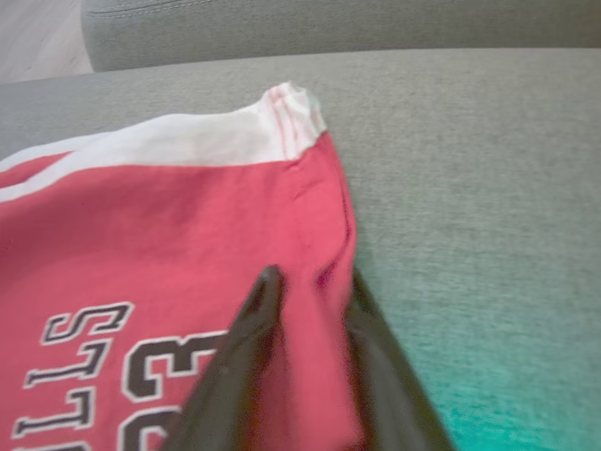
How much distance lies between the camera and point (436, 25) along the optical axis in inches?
11.02

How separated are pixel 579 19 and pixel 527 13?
46 mm

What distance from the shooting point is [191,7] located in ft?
1.028

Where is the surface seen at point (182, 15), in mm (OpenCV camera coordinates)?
(-113, -201, 318)

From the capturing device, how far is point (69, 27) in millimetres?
1130

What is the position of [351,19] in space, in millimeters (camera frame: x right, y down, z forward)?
(44, -180, 290)

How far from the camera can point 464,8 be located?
0.271 m

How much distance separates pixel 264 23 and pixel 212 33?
0.173ft

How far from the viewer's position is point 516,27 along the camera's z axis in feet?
0.886

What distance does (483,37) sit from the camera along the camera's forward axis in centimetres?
27.8

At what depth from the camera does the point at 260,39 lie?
1.023ft

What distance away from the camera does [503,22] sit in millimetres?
270

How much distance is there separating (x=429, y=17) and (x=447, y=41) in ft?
0.081

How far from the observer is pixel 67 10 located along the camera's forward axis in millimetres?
1207

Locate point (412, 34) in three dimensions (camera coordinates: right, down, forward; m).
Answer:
(0.098, -0.166, 0.285)
